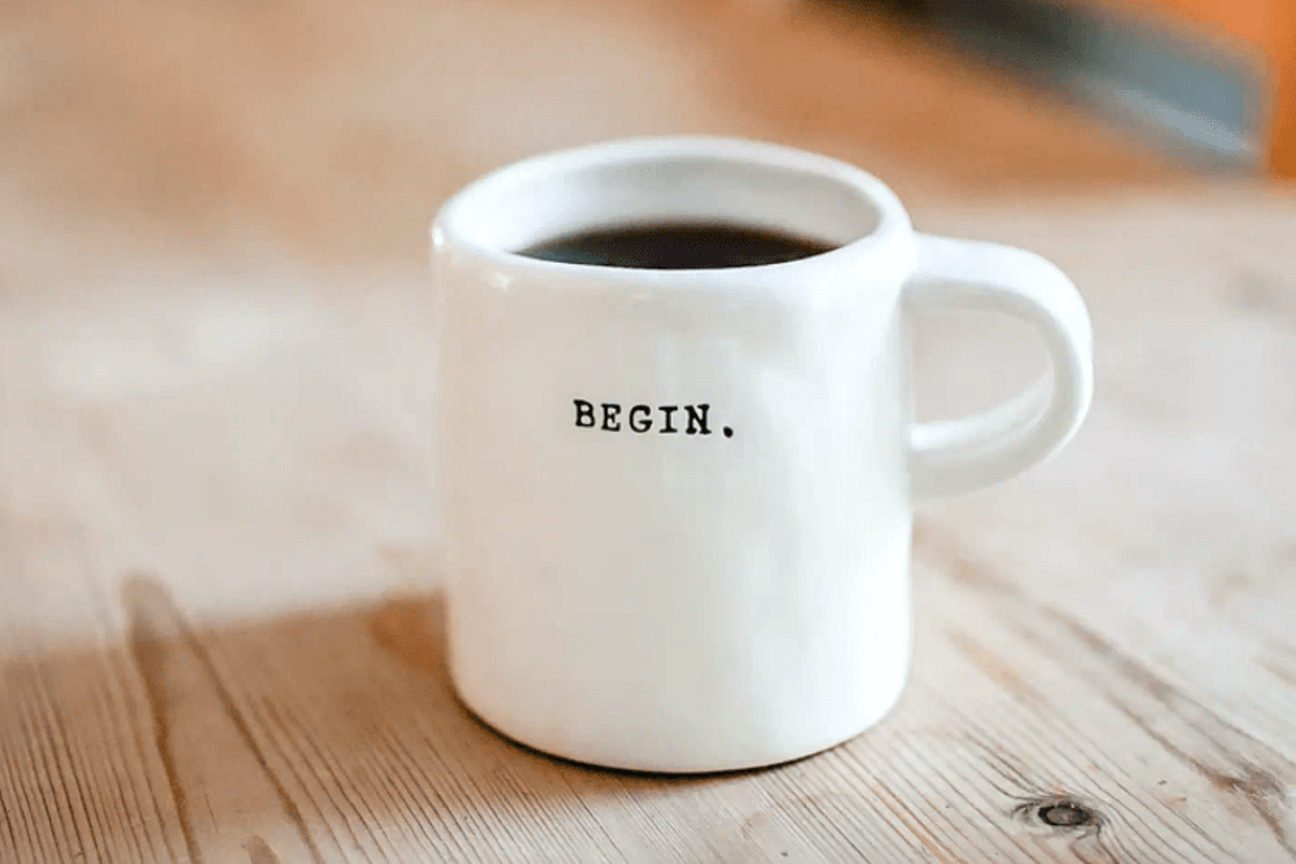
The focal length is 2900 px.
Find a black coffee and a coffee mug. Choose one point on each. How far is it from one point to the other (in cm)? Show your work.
Black coffee: at (678, 247), depth ≈ 54.0 cm
Coffee mug: at (706, 451), depth ≈ 49.5 cm
Offset across the image ≈ 3.7 cm
Depth offset = 54.0 - 49.5 = 4.5 cm
Distance = sqrt(offset across the image^2 + depth offset^2) = sqrt(3.7^2 + 4.5^2) = 5.8 cm
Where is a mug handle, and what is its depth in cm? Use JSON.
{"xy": [1026, 411], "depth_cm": 52.8}
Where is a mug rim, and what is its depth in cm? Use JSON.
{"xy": [678, 148], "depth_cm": 54.7}
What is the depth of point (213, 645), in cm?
57.9
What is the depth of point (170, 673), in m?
0.568
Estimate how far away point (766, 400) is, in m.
0.493
